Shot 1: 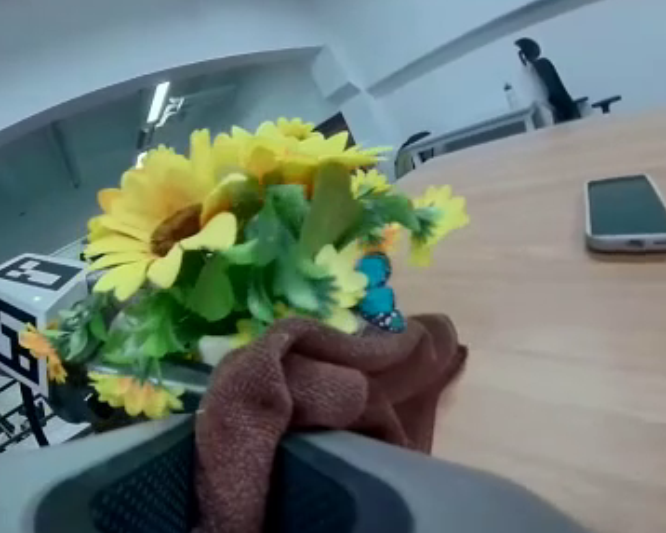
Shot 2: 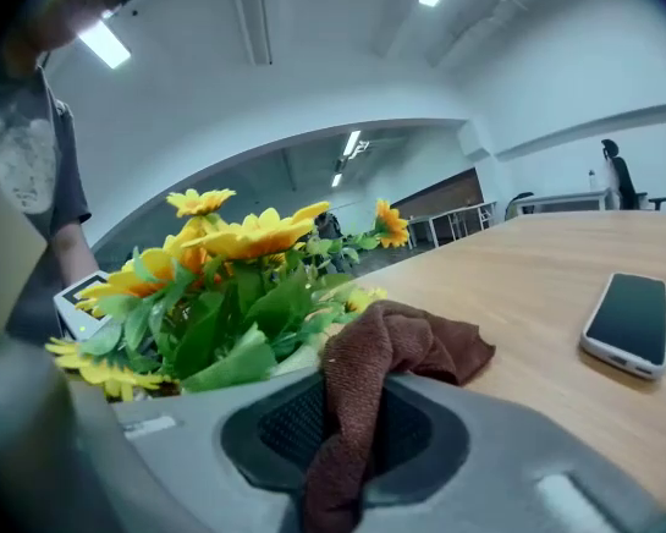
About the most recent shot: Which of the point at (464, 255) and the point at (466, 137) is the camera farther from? The point at (466, 137).
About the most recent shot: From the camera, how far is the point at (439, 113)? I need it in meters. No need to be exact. 2.0 m.
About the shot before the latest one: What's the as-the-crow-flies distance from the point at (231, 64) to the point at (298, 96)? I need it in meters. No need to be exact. 1.6 m.
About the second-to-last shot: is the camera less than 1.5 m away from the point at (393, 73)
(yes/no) No.
